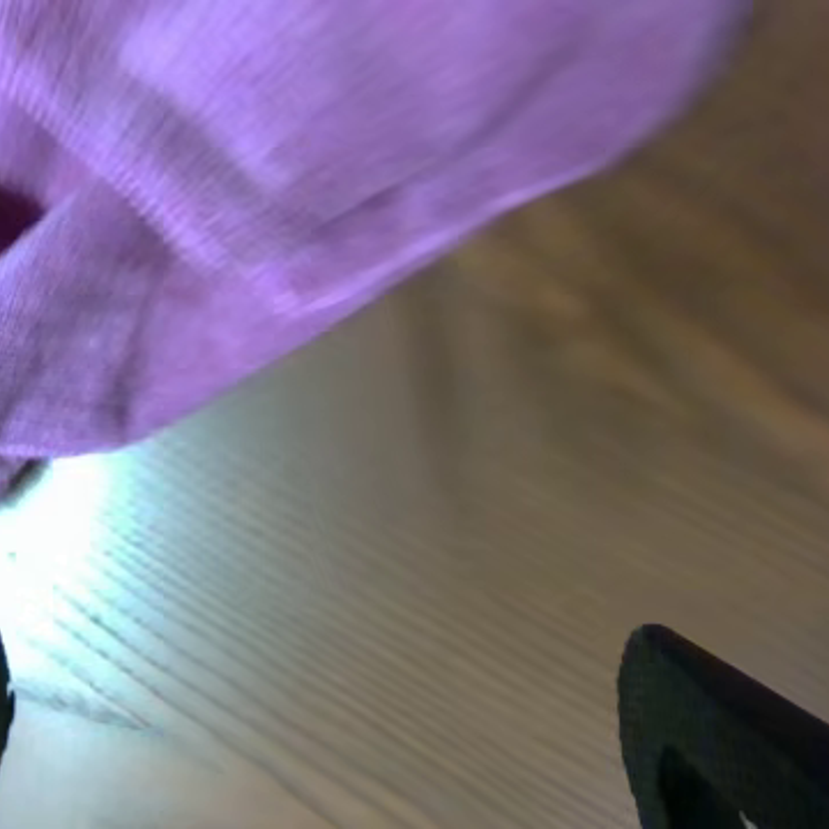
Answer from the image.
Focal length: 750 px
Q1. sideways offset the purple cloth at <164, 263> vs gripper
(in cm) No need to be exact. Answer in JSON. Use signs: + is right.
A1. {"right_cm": -4}

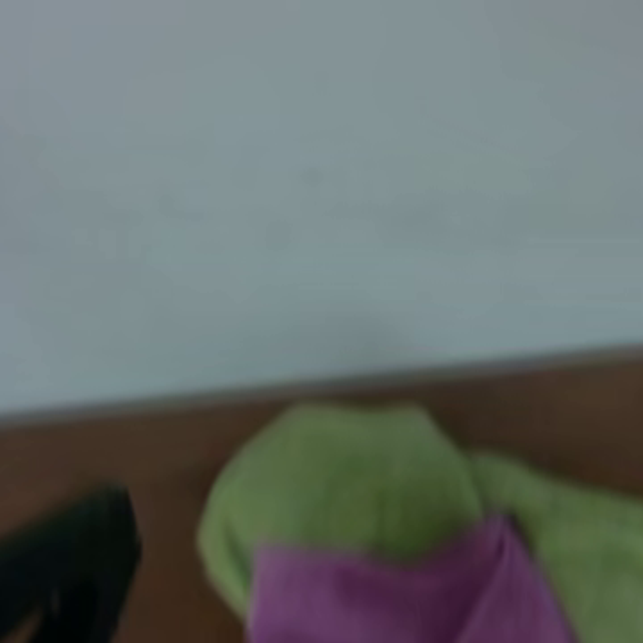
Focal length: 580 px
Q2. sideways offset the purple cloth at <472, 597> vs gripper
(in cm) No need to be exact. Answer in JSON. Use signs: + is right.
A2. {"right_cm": 3}

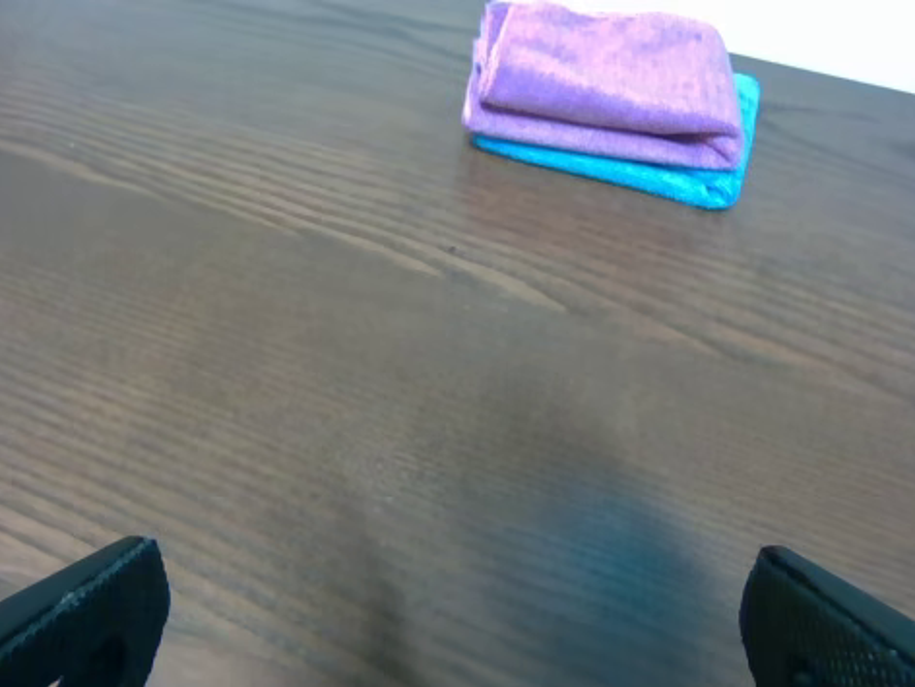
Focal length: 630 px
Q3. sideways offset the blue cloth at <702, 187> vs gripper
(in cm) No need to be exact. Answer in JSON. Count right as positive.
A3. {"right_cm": 14}

